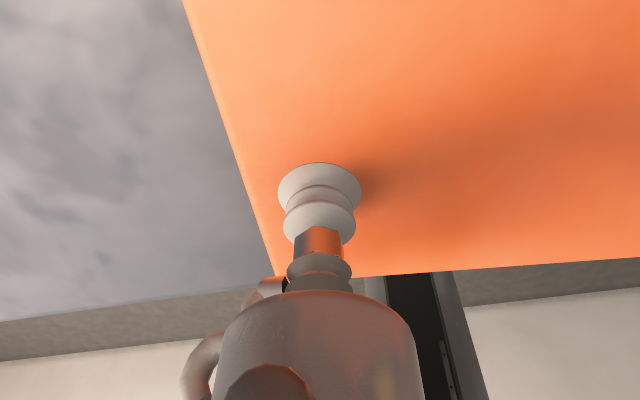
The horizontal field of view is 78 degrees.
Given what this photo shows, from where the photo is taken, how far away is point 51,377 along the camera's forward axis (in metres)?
1.95

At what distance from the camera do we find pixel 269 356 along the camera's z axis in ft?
0.21

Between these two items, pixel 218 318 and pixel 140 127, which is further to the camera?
pixel 218 318

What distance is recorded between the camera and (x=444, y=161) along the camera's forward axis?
110 mm

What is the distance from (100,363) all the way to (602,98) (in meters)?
2.31

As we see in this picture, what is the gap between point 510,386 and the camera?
145.0 cm

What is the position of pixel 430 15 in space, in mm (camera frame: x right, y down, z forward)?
(23, -39, 84)

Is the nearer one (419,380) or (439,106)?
(419,380)

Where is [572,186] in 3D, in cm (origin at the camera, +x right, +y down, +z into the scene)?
(7.3, -0.4, 11.6)

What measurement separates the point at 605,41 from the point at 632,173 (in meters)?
0.04

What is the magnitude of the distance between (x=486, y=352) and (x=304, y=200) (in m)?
1.70

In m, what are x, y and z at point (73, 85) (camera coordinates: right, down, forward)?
(-0.074, -0.035, 0.120)

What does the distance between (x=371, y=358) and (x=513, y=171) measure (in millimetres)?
74

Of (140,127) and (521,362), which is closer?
(140,127)

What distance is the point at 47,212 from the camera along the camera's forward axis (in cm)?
15.7

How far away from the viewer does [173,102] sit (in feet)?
0.41

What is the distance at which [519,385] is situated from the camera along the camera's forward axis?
144.5 centimetres

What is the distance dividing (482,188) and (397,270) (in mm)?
44

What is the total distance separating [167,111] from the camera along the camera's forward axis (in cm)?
12.6

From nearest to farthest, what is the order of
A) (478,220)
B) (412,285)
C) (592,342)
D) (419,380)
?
(419,380), (478,220), (412,285), (592,342)

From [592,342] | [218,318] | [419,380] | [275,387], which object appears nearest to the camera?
[275,387]

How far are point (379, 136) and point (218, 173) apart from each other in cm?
6.5

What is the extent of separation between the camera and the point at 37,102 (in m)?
0.12
